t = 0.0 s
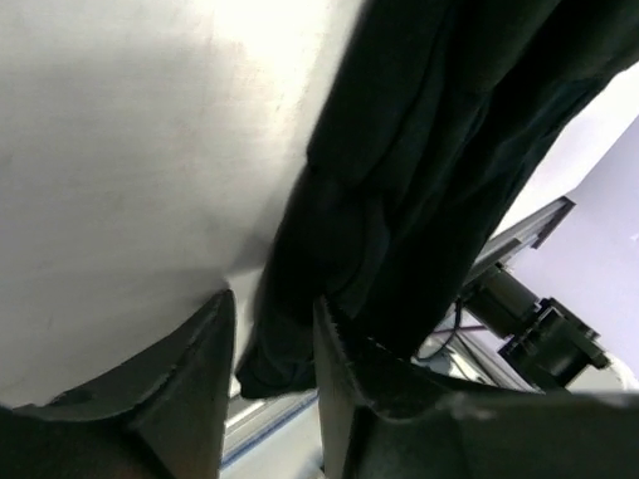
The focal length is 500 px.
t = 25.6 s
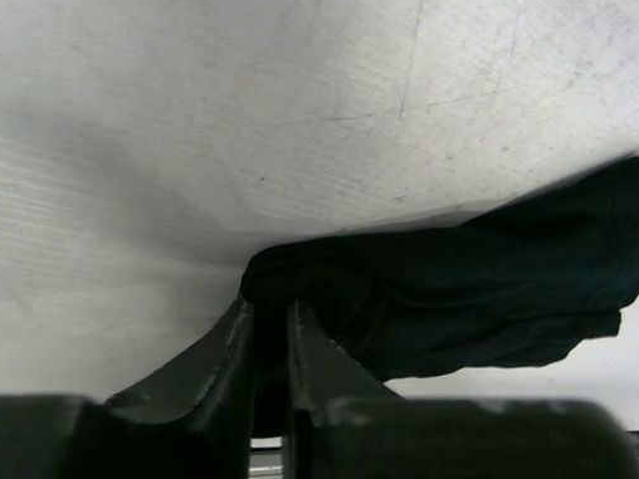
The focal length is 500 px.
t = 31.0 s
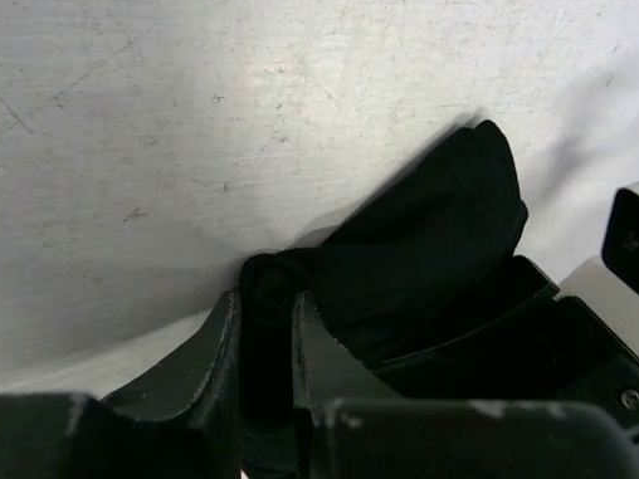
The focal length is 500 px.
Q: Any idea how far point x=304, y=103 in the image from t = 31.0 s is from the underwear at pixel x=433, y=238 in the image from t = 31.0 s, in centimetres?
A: Approximately 8.1 cm.
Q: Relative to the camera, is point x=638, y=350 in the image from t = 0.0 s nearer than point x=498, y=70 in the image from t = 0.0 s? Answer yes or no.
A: no
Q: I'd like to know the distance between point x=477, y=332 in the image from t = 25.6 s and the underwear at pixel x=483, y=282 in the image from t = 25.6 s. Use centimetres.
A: About 4.0 cm apart.
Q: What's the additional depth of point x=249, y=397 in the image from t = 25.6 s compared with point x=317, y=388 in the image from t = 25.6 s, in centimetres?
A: Looks like 4.6 cm.
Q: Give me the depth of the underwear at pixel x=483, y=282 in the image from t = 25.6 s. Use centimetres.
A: 18.0 cm from the camera.
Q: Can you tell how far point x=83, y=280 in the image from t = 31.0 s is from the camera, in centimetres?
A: It's about 12.0 cm away.
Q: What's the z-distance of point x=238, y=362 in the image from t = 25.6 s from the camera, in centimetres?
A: Depth: 9.8 cm.
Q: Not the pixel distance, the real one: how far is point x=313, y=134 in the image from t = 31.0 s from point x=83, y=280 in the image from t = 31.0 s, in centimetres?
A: Somewhere around 7.2 cm.
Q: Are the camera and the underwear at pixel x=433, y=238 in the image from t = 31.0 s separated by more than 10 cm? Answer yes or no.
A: yes
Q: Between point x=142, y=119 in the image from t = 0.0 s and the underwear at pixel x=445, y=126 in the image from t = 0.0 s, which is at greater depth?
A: That would be the underwear at pixel x=445, y=126 in the image from t = 0.0 s.
